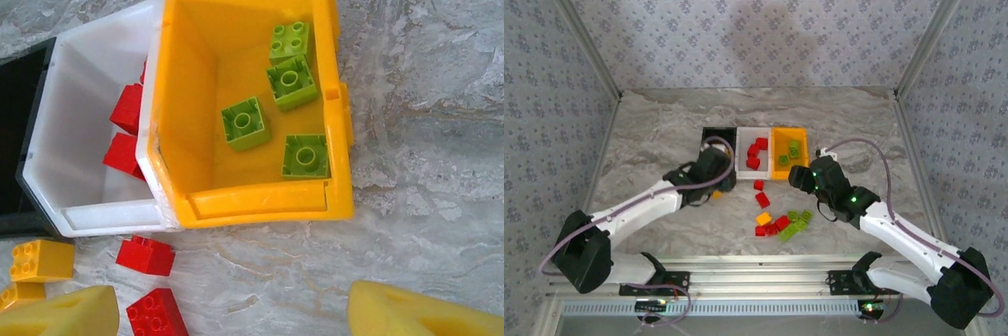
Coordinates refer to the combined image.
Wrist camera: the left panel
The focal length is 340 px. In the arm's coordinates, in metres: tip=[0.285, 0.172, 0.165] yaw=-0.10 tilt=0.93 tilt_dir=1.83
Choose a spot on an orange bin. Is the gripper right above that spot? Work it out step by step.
Orange bin: at (254, 206)
Going straight down, the gripper lands at: (331, 307)
Offset right in the picture: about -0.034 m
Offset up in the picture: about 0.062 m
Picture right, in the arm's axes = (cos(yaw), sin(yaw)) = (cos(-0.10), sin(-0.10)) = (0.995, -0.100)
Picture up, in the arm's axes = (-sin(yaw), cos(yaw)) = (0.100, 0.995)
Move = offset right * picture right + offset up * picture up = -0.034 * (0.995, -0.100) + 0.062 * (0.100, 0.995) = (-0.028, 0.065) m
New position = tip + move = (0.285, 0.172) + (-0.028, 0.065) = (0.257, 0.237) m
Length of the move = sqrt((-0.028)^2 + 0.065^2) = 0.071 m
Lined up (within 0.02 m)? 0.071 >= 0.02, so no
